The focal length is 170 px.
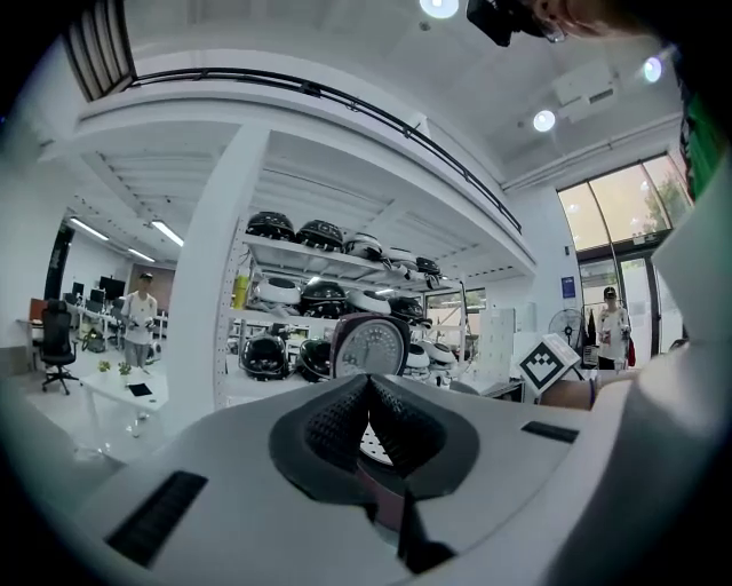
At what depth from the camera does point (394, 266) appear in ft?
4.181

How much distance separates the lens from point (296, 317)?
0.948 meters

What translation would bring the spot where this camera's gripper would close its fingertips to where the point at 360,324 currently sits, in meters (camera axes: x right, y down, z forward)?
(-0.019, 0.031, 0.341)

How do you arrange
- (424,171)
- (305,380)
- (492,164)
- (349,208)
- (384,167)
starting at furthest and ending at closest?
(492,164) → (349,208) → (424,171) → (384,167) → (305,380)

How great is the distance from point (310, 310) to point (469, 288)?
5461 millimetres

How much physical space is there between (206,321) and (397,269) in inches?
46.96

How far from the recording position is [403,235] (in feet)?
9.474

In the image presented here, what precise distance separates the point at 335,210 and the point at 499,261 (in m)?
3.898

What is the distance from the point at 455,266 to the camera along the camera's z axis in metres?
4.039

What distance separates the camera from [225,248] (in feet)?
2.515

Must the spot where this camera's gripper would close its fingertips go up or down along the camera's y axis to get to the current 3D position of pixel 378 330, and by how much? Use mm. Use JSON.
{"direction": "down", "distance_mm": 56}

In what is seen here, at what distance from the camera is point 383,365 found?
1.674 ft

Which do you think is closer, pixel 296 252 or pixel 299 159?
pixel 296 252

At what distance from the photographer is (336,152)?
1.097m

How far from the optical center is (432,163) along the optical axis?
4.613 ft

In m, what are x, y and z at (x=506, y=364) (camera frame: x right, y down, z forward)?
(3.345, 1.713, 3.262)

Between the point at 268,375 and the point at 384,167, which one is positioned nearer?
the point at 268,375

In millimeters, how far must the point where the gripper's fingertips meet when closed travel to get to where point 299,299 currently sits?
1031

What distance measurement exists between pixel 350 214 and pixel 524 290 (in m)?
4.464

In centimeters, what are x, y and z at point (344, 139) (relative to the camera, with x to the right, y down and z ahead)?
(-15.6, -120.1, 109.0)

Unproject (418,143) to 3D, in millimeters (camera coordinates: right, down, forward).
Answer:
(732, -2051, 1897)

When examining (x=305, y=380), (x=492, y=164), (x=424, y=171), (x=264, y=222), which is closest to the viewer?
(x=264, y=222)

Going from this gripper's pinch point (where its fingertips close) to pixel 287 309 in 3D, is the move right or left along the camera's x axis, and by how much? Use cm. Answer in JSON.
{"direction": "left", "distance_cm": 44.8}

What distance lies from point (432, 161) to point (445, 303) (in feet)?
17.130

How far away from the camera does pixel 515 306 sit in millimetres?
3555

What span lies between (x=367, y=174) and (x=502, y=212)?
353.8 centimetres

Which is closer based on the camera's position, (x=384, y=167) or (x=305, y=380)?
(x=305, y=380)
